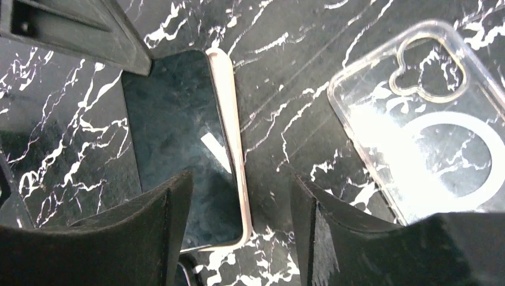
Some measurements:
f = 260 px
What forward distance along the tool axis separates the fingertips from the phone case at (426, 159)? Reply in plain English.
Looking down the gripper's axis, the fingertips are behind the phone case at (426, 159) by 6 mm.
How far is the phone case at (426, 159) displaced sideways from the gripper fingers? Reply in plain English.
For the fingers to line up with the phone case at (426, 159), the hand should shift 110 mm to the right.
